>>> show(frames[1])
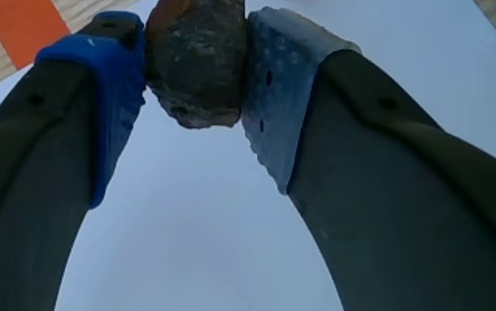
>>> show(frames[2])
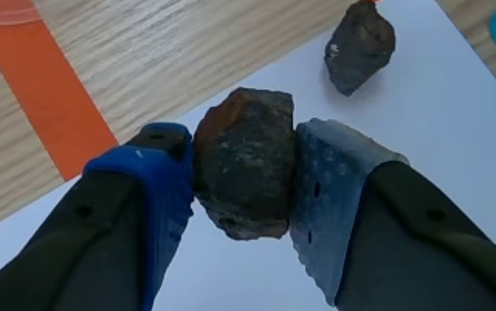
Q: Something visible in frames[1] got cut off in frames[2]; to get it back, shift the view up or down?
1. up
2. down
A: 2
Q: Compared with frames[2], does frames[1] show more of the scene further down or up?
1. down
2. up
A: 1
